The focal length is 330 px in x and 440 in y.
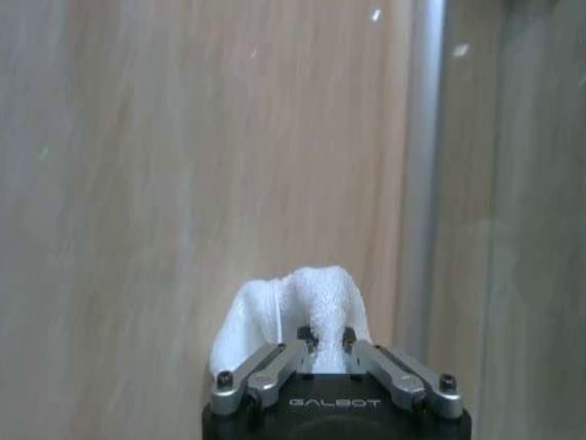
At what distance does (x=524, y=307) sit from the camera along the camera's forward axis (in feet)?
1.29

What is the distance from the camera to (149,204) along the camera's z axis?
8.48 inches

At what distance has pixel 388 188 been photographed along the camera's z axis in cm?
44.4

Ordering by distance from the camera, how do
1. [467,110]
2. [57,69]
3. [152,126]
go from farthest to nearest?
[467,110]
[152,126]
[57,69]

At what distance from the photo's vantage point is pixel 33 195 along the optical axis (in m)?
0.17

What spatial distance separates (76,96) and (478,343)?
1.557 ft

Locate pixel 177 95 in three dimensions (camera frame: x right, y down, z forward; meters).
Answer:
(-0.075, -0.062, 0.224)

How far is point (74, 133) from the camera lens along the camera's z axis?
7.19 inches

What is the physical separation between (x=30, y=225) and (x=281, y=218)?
0.589 feet

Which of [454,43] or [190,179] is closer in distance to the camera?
[190,179]

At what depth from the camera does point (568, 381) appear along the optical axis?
1.254 feet

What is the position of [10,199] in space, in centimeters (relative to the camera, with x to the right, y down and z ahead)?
(-13.5, -0.7, 16.6)

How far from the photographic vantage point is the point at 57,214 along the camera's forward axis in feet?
0.59

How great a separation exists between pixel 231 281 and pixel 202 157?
7.6 cm

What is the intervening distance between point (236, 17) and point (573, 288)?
43.6 cm

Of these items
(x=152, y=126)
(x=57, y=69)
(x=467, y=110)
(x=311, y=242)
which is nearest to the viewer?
(x=57, y=69)

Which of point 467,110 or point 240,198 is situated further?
point 467,110

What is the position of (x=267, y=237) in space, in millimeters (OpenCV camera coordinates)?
(-21, 11, 294)

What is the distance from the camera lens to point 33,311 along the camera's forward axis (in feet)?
0.57

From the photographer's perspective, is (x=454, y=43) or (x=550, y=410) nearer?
(x=550, y=410)

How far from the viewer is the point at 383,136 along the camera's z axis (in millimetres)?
424

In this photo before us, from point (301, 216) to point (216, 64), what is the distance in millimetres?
130

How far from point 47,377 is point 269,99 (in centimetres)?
20.6
